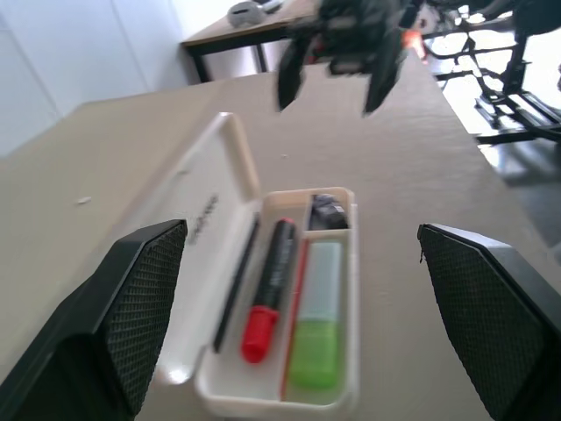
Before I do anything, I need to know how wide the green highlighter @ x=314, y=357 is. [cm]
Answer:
The physical width of the green highlighter @ x=314, y=357 comes out to 2.5 centimetres.
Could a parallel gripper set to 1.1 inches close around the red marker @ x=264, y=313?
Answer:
Yes
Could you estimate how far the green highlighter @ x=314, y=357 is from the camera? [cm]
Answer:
The green highlighter @ x=314, y=357 has a depth from the camera of 18.9 centimetres.
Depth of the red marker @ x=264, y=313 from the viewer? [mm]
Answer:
The red marker @ x=264, y=313 appears at a camera distance of 219 millimetres.
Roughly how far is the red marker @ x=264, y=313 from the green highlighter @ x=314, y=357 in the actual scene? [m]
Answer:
Measured point to point, the red marker @ x=264, y=313 and the green highlighter @ x=314, y=357 are 0.044 metres apart.
